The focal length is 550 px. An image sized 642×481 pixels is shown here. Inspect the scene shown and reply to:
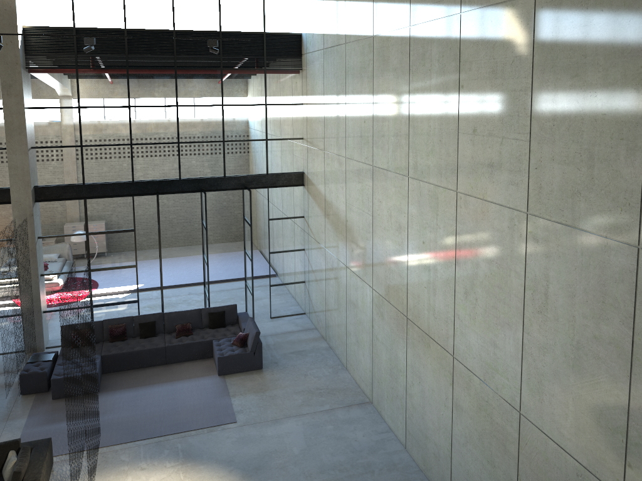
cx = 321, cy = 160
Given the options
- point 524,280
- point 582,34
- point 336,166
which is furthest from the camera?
point 336,166

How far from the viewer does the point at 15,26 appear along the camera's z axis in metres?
11.5

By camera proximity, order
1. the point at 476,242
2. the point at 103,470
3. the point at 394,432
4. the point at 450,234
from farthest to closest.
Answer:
the point at 394,432 > the point at 103,470 > the point at 450,234 > the point at 476,242

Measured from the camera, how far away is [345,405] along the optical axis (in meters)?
10.4

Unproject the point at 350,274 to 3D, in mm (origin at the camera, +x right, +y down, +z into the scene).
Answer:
(597, 2332, 11262)

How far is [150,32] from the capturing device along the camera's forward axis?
12.8 metres

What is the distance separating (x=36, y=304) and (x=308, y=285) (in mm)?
6415

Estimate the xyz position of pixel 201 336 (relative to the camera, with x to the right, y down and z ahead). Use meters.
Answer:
(-2.70, 3.98, 12.43)

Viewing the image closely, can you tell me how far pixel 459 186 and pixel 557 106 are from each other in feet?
6.68

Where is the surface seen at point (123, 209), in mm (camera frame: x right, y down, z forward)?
(-4675, 1170, 13044)

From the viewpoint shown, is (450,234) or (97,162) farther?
(97,162)

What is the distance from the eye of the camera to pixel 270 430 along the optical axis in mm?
9634

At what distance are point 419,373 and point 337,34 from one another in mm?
6645

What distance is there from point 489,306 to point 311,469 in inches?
168

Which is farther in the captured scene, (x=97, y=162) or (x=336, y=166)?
(x=97, y=162)

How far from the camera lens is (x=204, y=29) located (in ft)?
43.1

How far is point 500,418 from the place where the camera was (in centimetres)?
652

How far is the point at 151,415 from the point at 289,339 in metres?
3.93

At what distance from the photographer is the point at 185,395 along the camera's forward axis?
1077cm

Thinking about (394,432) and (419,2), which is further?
(394,432)

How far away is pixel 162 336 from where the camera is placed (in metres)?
12.4

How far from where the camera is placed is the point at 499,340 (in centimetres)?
646

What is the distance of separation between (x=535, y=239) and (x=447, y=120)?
2.16 metres
